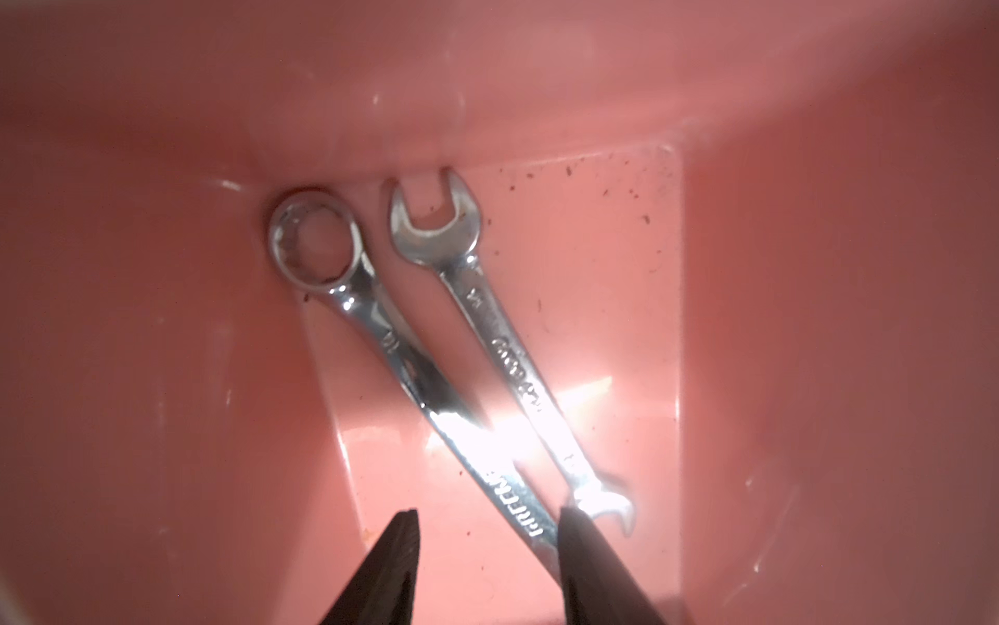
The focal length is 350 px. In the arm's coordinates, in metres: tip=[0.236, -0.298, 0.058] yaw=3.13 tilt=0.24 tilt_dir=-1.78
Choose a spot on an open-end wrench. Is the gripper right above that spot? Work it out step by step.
Open-end wrench: at (508, 347)
Going straight down, the gripper lands at: (490, 434)
Gap right in the image ≈ 0.008 m
Gap up in the image ≈ 0.032 m
Image right, in the arm's axes = (cos(yaw), sin(yaw)) = (cos(3.13), sin(3.13)) = (-1.000, 0.012)
Image up, in the arm's axes = (-sin(yaw), cos(yaw)) = (-0.012, -1.000)
Move = gap right × image right + gap up × image up = 0.008 × (-1.000, 0.012) + 0.032 × (-0.012, -1.000) = (-0.008, -0.032) m
Goal = tip + move = (0.236, -0.298) + (-0.008, -0.032) = (0.228, -0.330) m
Length of the move = √((-0.008)² + (-0.032)²) = 0.033 m
Lined up (within 0.02 m)? 0.033 ≥ 0.02, so no
